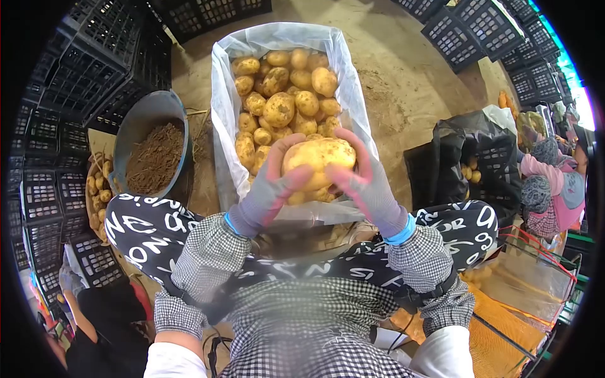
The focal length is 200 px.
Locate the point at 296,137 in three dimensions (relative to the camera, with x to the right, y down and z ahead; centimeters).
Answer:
(-1.5, -8.4, 28.8)

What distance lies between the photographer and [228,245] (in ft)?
0.849

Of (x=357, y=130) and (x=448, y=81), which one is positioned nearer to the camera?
(x=357, y=130)

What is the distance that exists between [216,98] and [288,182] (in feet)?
0.983

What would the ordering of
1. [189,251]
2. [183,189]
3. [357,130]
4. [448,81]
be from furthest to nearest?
[448,81], [183,189], [357,130], [189,251]

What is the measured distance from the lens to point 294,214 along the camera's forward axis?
0.409 metres

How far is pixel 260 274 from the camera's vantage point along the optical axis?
36.3 cm

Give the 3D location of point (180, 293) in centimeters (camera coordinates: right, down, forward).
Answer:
(-20.9, 16.6, 24.0)

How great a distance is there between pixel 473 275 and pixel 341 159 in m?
0.947

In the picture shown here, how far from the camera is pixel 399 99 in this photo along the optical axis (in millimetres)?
680

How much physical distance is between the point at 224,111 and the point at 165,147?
0.399 meters

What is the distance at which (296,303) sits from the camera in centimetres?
32.4

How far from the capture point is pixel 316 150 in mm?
257

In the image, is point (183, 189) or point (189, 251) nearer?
point (189, 251)

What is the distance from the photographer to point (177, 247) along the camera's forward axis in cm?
27.8

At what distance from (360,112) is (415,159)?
1.200 ft

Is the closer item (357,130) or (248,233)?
(248,233)

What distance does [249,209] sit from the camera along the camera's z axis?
0.844 feet

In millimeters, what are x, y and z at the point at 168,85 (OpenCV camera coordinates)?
(-642, -501, 627)

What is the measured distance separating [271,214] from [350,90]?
0.340 meters

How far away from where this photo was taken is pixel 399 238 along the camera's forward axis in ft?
0.841

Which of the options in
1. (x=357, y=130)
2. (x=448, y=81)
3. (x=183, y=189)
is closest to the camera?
(x=357, y=130)

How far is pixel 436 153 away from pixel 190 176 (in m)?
0.840
